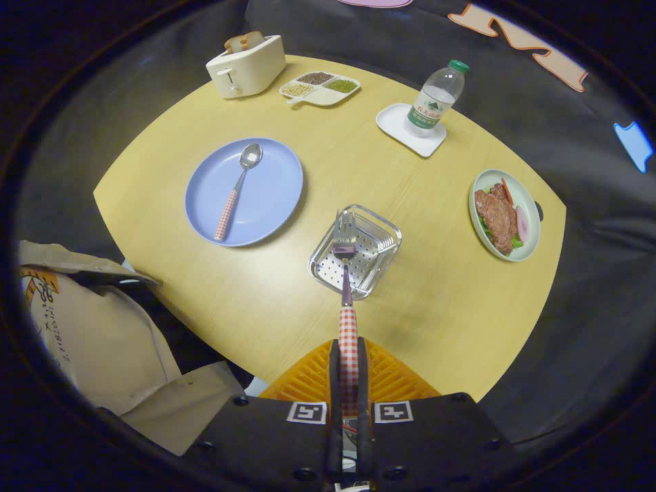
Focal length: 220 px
Depth reading at the worktop at <333, 164> (centimetres)?
37.6

Compute the depth of the surface at <495, 340> in camera coordinates. Use centimetres.
31.7

Work out how far the surface at <507, 323> is from the camera's viewpoint. Use centimetres.
32.2

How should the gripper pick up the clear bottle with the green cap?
Grip it around the body with gentle pressure so the thin plastic doesn't crumple, and keep it upright as it is lifted.

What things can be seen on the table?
There is a toaster with bread, a divided dish of small foods, a bottle on a white tray, a blue plate with a spoon, a metal basket with a fork in it, and a bowl of food that looks like meat.

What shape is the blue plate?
The blue plate is round.

